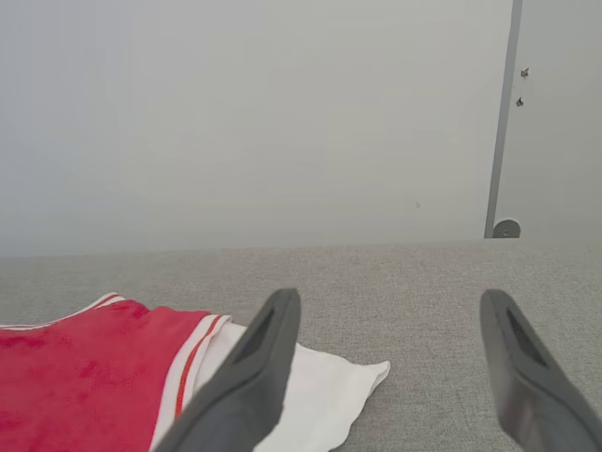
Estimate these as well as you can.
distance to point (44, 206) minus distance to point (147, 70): 9.9 cm
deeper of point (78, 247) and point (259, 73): point (78, 247)
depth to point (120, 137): 59.5 cm
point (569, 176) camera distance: 61.6 cm
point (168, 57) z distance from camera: 54.2 cm
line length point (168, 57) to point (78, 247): 29.5 cm
